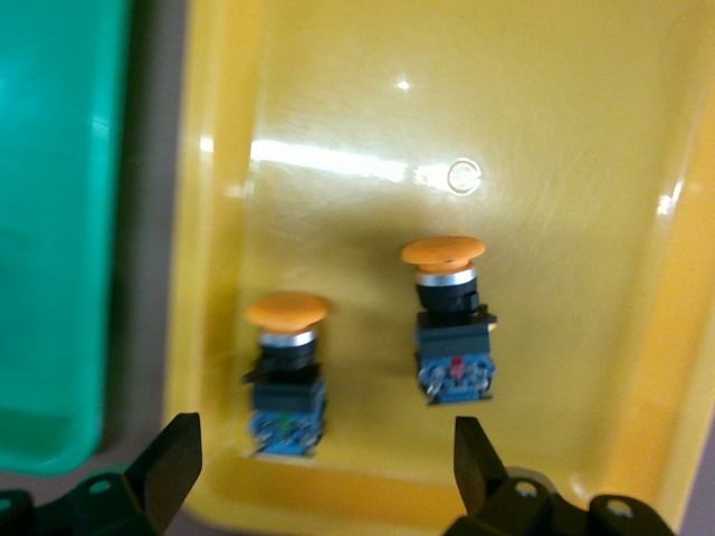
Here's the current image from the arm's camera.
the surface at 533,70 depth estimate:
20.9 centimeters
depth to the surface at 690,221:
20.9 centimeters
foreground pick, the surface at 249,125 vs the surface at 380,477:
the surface at 249,125
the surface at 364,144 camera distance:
21.8 centimeters
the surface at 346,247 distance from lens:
22.7 centimeters
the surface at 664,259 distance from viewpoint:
21.8 centimeters
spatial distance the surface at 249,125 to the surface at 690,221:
22.2 centimeters
